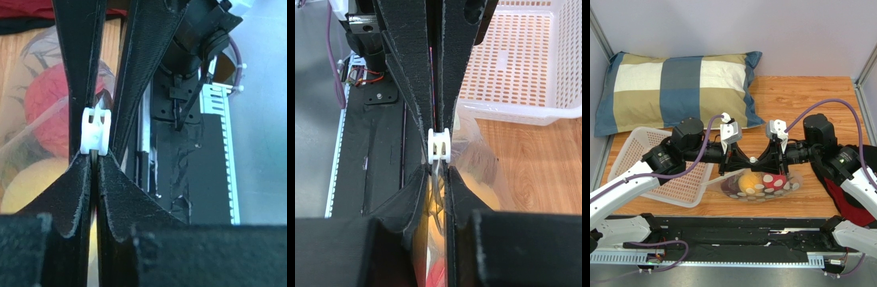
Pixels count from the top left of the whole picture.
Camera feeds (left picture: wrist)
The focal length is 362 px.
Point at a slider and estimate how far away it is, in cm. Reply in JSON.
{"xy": [93, 130], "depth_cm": 13.2}
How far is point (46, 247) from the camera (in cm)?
3.6
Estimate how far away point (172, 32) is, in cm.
12.1
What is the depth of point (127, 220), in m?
0.08
